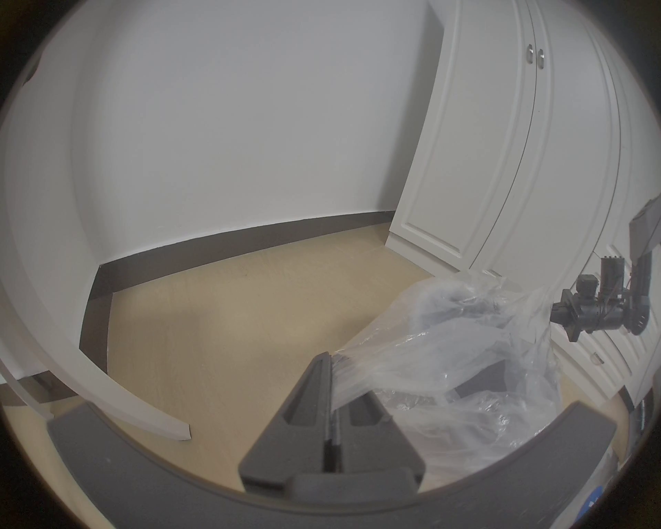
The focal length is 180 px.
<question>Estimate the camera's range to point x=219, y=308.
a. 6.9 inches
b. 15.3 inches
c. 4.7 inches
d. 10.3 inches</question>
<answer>b</answer>
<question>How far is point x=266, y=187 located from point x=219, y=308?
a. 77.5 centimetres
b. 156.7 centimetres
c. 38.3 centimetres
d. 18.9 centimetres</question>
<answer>c</answer>
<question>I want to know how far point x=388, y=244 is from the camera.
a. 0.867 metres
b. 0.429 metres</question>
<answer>a</answer>
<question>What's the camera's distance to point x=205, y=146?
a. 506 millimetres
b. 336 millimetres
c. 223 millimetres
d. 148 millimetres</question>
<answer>b</answer>
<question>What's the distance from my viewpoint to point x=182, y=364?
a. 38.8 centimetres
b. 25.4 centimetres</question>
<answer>b</answer>
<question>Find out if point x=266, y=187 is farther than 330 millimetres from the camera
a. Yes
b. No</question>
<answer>a</answer>
